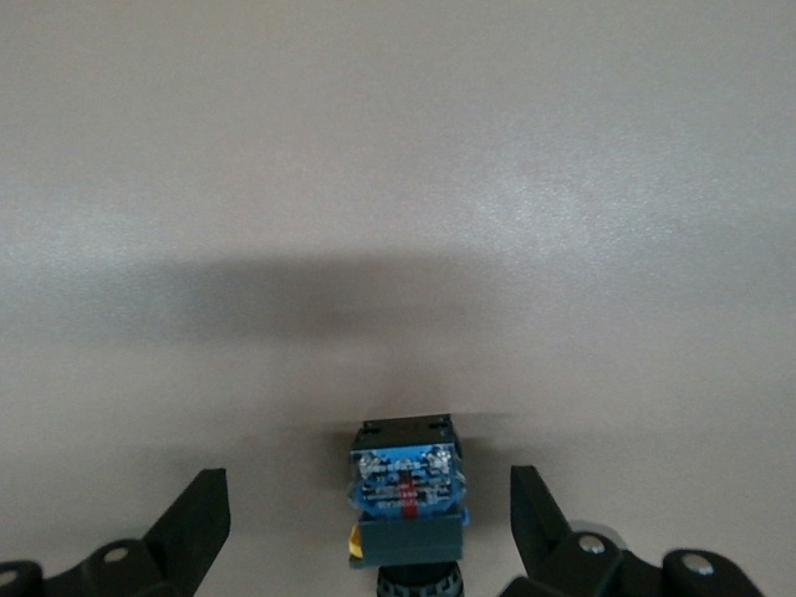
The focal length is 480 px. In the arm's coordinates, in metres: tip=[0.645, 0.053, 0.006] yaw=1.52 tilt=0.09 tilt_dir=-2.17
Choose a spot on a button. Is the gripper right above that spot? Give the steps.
Button: at (408, 491)
Going straight down, the gripper lands at: (369, 475)
Error right in the picture ≈ 0.015 m
Error up in the picture ≈ 0.001 m
Picture right, in the arm's axes = (cos(yaw), sin(yaw)) = (cos(1.52), sin(1.52)) = (0.051, 0.999)
Picture up, in the arm's axes = (-sin(yaw), cos(yaw)) = (-0.999, 0.051)
Move = error right × picture right + error up × picture up = 0.015 × (0.051, 0.999) + 0.001 × (-0.999, 0.051) = (0.000, 0.015) m
Target = tip + move = (0.645, 0.053) + (0.000, 0.015) = (0.645, 0.068) m
Length of the move = √(0.000² + 0.015²) = 0.015 m
Lined up (within 0.02 m)? 0.015 < 0.02, so yes
